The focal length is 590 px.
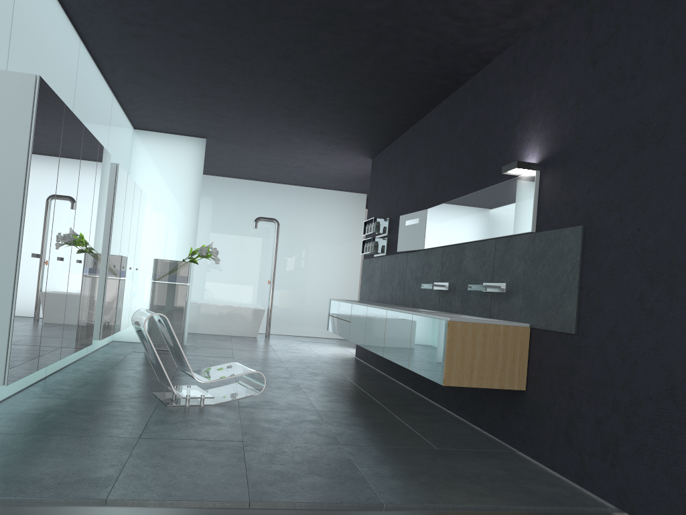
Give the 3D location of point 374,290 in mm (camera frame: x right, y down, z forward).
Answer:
(538, 337, 10253)

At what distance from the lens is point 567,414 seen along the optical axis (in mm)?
4375

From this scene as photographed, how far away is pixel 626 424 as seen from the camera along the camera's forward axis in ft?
12.3

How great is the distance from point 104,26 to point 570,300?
5385 mm

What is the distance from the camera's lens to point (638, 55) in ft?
13.0

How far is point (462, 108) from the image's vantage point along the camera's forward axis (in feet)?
23.0

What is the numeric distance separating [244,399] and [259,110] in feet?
14.8

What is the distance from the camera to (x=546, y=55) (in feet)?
16.9

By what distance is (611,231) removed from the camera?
4073 mm

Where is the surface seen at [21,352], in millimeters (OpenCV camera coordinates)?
(-2384, 606, 4398)

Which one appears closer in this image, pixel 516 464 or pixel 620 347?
pixel 620 347

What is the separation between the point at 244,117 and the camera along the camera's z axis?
30.4 feet

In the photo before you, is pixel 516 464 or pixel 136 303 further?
pixel 136 303

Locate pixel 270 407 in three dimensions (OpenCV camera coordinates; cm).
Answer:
(-72, 137, 597)

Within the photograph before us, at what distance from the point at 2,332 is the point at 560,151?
4.42 meters

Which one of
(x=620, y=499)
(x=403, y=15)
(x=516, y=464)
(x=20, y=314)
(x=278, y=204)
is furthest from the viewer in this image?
(x=278, y=204)

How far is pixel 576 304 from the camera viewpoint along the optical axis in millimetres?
4360

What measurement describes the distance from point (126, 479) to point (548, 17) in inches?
194

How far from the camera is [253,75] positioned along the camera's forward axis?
24.1 ft

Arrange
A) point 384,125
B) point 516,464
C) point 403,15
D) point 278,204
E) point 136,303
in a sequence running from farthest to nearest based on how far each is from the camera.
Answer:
1. point 278,204
2. point 136,303
3. point 384,125
4. point 403,15
5. point 516,464

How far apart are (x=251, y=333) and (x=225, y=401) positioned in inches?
303

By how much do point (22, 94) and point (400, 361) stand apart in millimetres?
4014

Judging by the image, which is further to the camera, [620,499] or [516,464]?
[516,464]
